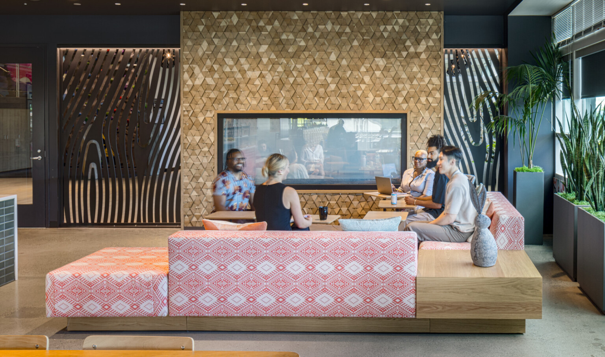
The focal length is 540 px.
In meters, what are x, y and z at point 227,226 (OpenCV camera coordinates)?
(-0.55, 0.35, 3.96)

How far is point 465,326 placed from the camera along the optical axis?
147 inches

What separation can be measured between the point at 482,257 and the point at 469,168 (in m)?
4.32

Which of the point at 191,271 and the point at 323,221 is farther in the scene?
the point at 323,221

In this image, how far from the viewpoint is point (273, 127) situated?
304 inches

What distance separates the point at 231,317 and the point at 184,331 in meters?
0.36

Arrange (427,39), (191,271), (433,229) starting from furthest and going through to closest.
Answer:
(427,39) > (433,229) > (191,271)

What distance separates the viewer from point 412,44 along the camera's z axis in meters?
7.49

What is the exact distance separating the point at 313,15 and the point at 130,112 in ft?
9.90

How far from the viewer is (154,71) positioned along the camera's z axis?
797 centimetres

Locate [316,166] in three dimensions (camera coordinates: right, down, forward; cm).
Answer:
(20, -17, 778)

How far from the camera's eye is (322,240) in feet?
12.0

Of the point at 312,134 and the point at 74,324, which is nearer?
the point at 74,324

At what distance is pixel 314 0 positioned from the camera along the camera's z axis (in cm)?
692

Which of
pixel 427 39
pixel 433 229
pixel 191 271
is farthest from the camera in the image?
pixel 427 39

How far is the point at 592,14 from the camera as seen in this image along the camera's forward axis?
6.01 meters

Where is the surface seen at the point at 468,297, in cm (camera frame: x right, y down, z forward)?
(110, 79, 357)

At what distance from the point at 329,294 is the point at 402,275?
509mm

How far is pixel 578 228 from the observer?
480 centimetres

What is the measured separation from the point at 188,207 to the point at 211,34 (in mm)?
2467

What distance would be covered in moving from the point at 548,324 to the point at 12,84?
7.70 meters

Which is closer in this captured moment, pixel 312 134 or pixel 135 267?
pixel 135 267

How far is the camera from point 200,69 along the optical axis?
758 cm
